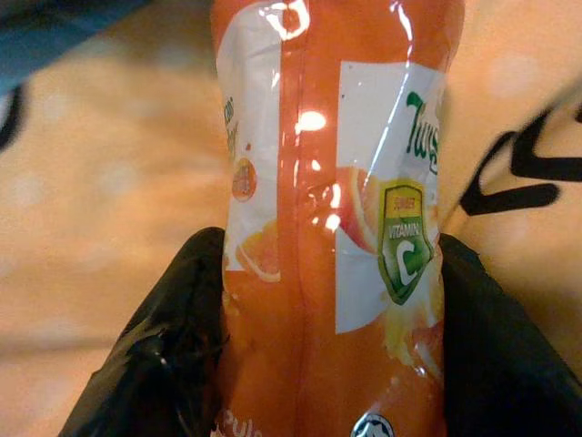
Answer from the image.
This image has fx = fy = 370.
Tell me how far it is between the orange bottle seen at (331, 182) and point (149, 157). Approximately 6.7 cm
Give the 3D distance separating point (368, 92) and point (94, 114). Approximately 8.4 cm
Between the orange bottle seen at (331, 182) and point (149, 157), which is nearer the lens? The orange bottle seen at (331, 182)
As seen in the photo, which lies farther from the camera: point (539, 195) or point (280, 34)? Point (539, 195)
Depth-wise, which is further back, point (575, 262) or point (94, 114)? Point (94, 114)
